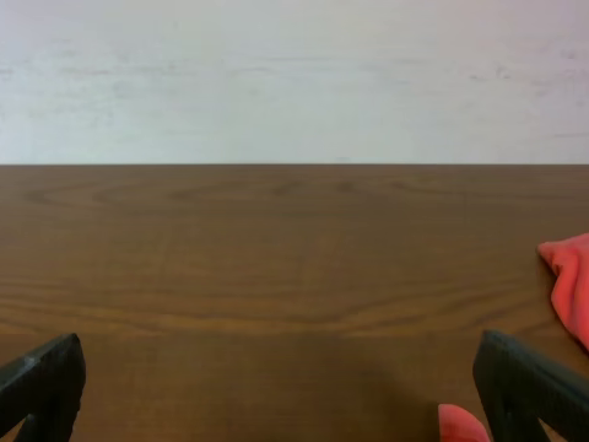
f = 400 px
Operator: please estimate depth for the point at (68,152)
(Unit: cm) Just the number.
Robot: 59.5
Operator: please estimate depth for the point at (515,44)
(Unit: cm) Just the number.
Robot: 54.0
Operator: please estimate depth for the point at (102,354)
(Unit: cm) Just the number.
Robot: 29.9
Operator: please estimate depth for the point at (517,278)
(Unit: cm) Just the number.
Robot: 39.5
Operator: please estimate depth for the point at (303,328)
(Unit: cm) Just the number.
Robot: 33.0
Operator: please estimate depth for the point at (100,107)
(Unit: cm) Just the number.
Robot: 56.2
